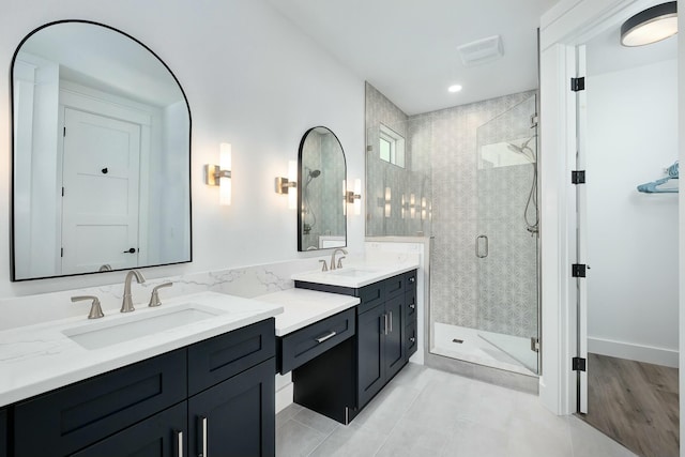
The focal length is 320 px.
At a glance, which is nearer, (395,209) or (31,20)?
(31,20)

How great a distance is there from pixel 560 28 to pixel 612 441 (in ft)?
8.39

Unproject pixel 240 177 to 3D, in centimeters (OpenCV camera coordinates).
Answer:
(-62, -31, 196)

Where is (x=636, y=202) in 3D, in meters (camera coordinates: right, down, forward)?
(2.64, -0.23, 2.88)

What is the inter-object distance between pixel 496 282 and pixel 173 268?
2.83 metres

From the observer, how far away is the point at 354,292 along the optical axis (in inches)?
80.3

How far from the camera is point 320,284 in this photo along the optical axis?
219cm

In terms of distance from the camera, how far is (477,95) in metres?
3.64

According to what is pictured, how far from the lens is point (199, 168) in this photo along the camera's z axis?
1737 millimetres

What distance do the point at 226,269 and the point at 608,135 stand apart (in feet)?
11.6

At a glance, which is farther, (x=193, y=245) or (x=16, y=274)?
(x=193, y=245)

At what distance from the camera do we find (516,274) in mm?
2879

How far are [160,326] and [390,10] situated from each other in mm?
2396

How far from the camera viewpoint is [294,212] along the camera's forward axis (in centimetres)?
237

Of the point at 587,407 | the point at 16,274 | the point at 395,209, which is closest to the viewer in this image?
the point at 16,274

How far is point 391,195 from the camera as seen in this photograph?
136 inches

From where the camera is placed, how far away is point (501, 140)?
9.65 ft

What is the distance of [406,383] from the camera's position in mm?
2551

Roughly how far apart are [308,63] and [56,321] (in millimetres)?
2269

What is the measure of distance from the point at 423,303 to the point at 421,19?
2293 mm

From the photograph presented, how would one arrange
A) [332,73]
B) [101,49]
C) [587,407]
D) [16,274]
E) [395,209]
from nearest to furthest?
[16,274], [101,49], [587,407], [332,73], [395,209]

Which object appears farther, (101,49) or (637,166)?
(637,166)

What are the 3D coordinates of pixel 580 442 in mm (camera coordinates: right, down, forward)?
(1361, 1223, 1832)
